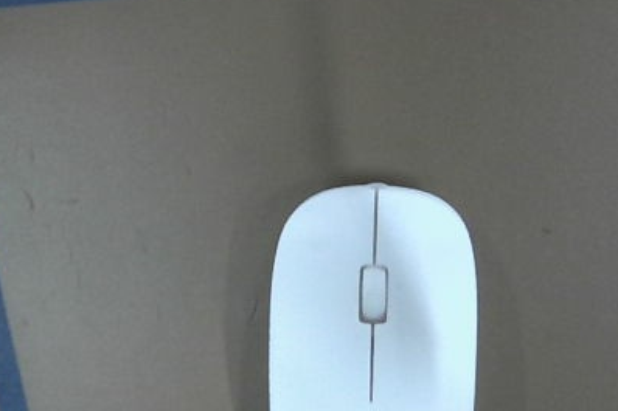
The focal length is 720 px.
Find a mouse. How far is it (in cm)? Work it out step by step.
Position in the image: (374, 264)
Opposite edges: (269, 359), (475, 359)
Apparent size = 475 - 269 = 206 px
Actual size ≈ 5.9 cm
Depth = focal length * actual size / apparent size = 720 * 5.9 / 206 = 20.6 cm
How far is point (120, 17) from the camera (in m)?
0.198
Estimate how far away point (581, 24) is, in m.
0.193
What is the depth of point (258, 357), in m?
0.226
